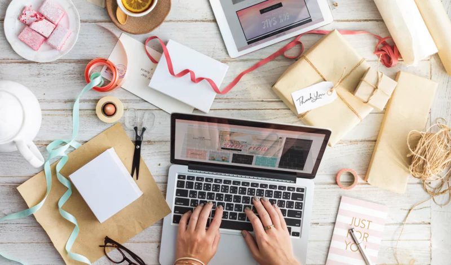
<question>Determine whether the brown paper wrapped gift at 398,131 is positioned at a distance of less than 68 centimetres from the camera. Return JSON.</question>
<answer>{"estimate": false}</answer>
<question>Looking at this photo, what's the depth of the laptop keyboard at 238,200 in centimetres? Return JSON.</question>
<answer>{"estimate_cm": 108.8}</answer>
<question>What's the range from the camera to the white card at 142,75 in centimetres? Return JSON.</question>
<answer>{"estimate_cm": 109.6}</answer>
